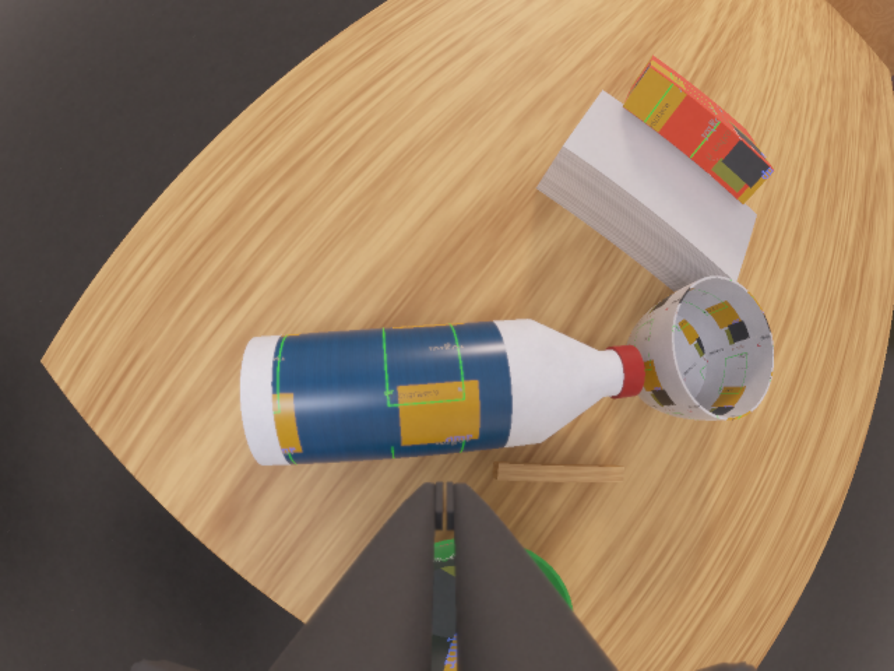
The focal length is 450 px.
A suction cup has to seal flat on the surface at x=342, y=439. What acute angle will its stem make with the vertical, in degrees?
around 39 deg
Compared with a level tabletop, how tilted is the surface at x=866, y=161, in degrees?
around 0 deg
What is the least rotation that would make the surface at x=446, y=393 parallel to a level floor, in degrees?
around 6 deg
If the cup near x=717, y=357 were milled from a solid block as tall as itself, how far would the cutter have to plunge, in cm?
around 6.2 centimetres
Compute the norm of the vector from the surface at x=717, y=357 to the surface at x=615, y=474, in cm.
around 11.4 centimetres
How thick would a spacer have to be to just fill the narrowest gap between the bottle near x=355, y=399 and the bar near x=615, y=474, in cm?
around 1.5 centimetres
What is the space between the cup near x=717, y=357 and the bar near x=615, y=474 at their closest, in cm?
around 4.2 centimetres
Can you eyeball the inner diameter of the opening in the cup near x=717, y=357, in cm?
around 8.1 centimetres
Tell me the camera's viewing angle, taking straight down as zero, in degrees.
around 12 deg
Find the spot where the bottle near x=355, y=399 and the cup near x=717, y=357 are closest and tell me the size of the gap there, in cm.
around 0.9 centimetres
